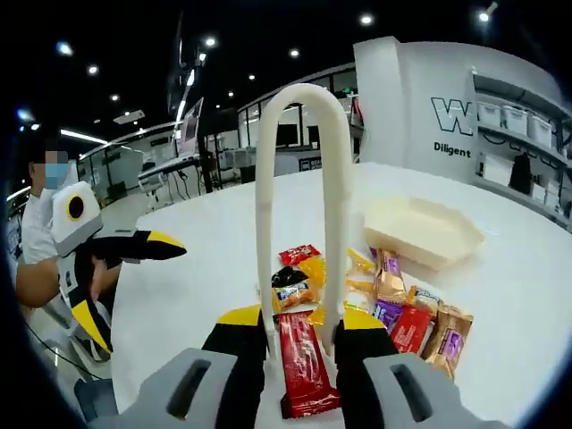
What's the camera's distance to the red packet at (302, 372)?
(1) 9.0 cm (2) 19.6 cm
(1) 9.0 cm
Figure out whether the container at (420, 231) or the surface at (171, 135) is nearer the camera.
(1) the container at (420, 231) (2) the surface at (171, 135)
(1) the container at (420, 231)
Report the depth value at the surface at (214, 307).
(1) 16.3 cm (2) 25.6 cm
(1) 16.3 cm
What distance is the surface at (248, 220) from the camera at?
(1) 35.3 cm (2) 18.8 cm
(1) 35.3 cm
The surface at (136, 233) is how far from the red packet at (302, 372)?
(1) 127.6 cm (2) 21.5 cm (3) 70.5 cm (4) 38.9 cm
(2) 21.5 cm
Would you say the surface at (320, 280) or the surface at (181, 349) is farther from the camera?
(1) the surface at (320, 280) (2) the surface at (181, 349)
(1) the surface at (320, 280)
